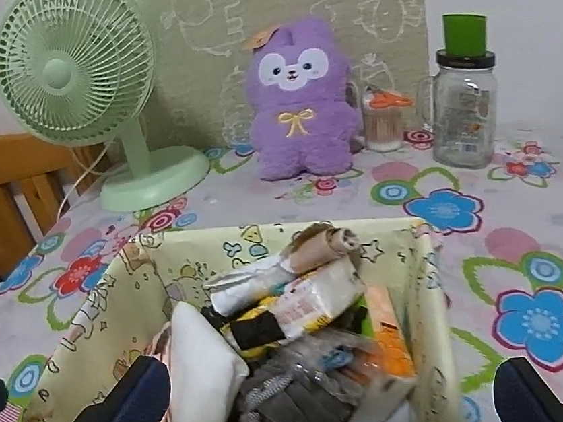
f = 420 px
- If the plush toy tows the green lid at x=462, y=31 behind it, which way is the pair heading in the image, left or right?
= left
- Sweeping across the picture rightward, which of the plush toy or the green lid gets touched first?
= the plush toy
- For the shortest reach from an image edge to the floral cloth at x=537, y=281, should the arm enter from the left or right edge?
= right
- If the photo were flipped upside down, which of the plush toy or the green lid would end up nearer the bottom edge?
= the green lid
- For a close-range photo scan at the same distance, which of the plush toy or the green lid would take more shots to cover completely?
= the plush toy
- If a gripper carried one of them right in front of its camera, which would leave less of the scene visible, the green lid or the plush toy?
= the plush toy
